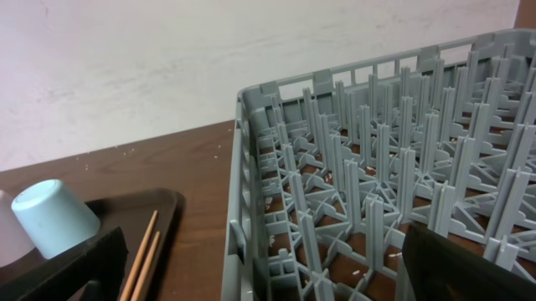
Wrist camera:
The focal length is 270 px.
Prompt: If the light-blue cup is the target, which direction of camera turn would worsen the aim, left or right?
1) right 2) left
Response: 1)

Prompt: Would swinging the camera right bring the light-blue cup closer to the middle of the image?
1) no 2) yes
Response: 1)

